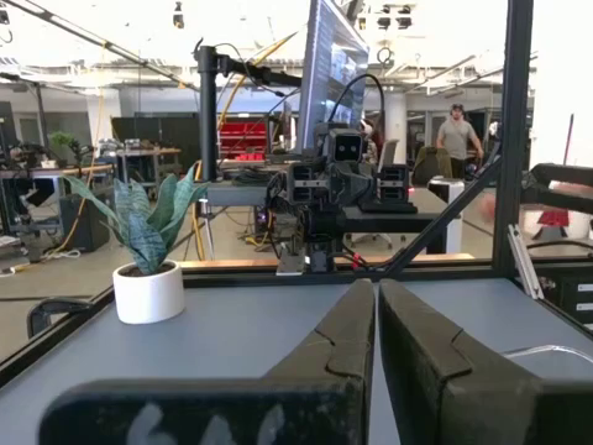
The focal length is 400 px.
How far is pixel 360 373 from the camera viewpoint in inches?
2.31

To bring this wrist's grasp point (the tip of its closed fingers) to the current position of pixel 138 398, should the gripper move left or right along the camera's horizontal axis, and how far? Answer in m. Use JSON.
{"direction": "left", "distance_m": 0.036}

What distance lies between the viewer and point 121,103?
534.9 centimetres

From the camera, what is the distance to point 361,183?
0.56 meters

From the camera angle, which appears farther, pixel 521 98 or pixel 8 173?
pixel 8 173

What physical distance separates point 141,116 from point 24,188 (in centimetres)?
152.5

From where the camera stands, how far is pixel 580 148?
3.68 m

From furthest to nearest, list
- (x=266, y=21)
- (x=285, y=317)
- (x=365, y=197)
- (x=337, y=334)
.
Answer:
(x=266, y=21) > (x=285, y=317) > (x=365, y=197) > (x=337, y=334)

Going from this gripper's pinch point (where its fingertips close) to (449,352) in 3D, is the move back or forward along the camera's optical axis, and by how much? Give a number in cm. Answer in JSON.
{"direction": "back", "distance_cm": 4.5}

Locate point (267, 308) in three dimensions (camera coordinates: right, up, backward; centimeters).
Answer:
(-4.6, -14.1, -66.7)

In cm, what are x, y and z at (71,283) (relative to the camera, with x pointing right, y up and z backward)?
(-179.9, -49.2, -340.0)

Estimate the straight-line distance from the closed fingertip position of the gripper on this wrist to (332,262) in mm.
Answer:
686

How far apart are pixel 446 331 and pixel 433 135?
5.44 m

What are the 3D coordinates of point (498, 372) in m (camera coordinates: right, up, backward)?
(0.030, -0.022, -0.056)

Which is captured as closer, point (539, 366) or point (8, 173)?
point (539, 366)

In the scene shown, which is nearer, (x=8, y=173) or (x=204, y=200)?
(x=204, y=200)

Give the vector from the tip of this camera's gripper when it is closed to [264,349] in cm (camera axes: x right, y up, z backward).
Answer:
(-6.3, -14.9, -43.1)

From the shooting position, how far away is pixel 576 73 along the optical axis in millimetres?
3522

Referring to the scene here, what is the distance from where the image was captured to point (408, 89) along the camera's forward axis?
196.22 inches

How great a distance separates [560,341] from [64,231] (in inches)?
185.33

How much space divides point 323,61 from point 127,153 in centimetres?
471.4

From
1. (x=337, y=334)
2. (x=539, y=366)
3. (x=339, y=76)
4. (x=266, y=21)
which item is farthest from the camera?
(x=266, y=21)

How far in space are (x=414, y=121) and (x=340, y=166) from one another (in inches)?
192.36

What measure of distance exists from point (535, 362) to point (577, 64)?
4196 mm

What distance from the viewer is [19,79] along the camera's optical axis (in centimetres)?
517.7

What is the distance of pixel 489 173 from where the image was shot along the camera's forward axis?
0.73 meters

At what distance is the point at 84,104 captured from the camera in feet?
17.54
